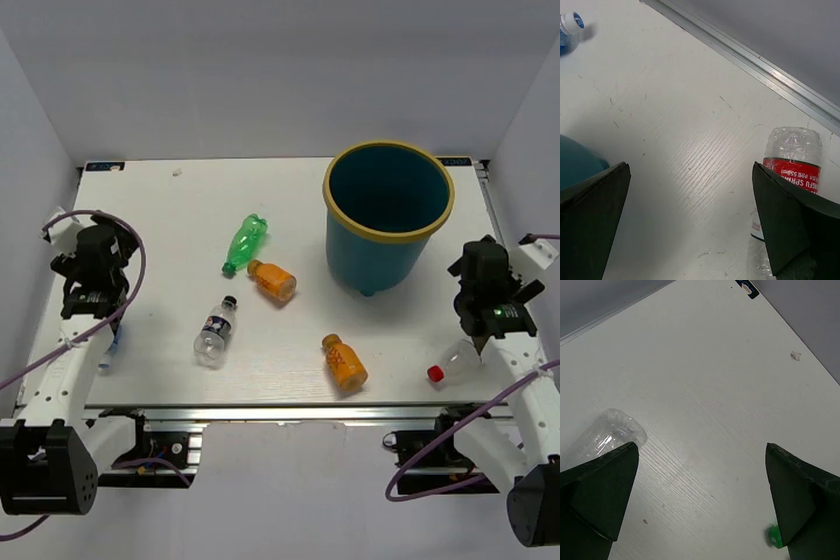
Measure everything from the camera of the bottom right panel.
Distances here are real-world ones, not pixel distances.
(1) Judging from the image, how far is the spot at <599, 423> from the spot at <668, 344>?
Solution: about 17.0 cm
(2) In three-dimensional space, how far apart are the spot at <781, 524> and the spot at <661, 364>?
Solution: about 31.1 cm
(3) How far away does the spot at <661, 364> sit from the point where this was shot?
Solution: about 37.0 cm
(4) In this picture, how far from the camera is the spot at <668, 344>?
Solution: about 38.4 cm
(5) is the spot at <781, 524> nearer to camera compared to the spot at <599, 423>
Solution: yes
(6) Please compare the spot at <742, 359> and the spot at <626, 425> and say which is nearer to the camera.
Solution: the spot at <626, 425>
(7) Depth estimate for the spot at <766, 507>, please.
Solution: about 37.3 cm
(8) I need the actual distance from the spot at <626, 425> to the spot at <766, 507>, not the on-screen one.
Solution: about 25.9 cm
